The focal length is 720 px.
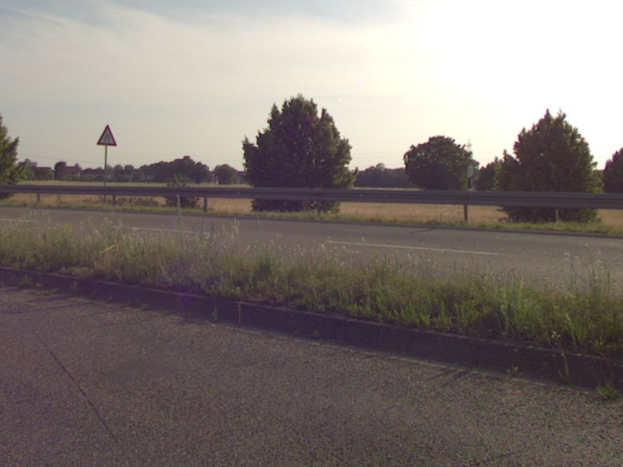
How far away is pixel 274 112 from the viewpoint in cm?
3156

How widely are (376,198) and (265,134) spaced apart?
587 inches

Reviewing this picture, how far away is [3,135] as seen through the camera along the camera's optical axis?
115 feet

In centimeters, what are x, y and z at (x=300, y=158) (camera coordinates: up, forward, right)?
(313, 3051, -51)

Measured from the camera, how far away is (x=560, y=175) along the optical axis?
3197 centimetres

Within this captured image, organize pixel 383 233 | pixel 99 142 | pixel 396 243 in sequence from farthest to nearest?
pixel 99 142 → pixel 383 233 → pixel 396 243

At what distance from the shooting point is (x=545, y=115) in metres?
33.6

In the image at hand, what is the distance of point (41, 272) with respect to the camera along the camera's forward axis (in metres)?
8.67

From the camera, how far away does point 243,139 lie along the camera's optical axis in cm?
3115

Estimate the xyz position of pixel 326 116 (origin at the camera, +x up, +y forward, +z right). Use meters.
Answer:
(5.10, 31.75, 0.64)

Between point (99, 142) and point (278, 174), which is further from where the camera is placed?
point (278, 174)

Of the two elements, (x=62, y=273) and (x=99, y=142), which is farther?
(x=99, y=142)

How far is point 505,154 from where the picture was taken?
3425 cm

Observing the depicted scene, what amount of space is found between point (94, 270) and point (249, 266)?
71.9 inches

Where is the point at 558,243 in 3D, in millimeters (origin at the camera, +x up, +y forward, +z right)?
(-140, 12854, 4205)

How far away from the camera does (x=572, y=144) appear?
33.2 m

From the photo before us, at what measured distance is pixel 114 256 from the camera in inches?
345

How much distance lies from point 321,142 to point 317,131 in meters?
0.53

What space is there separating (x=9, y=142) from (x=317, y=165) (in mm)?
17784

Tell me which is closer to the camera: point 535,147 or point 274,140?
point 274,140

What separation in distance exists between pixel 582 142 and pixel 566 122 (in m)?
1.17

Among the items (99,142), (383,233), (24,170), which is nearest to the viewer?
(383,233)

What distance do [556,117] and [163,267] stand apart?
2888 cm
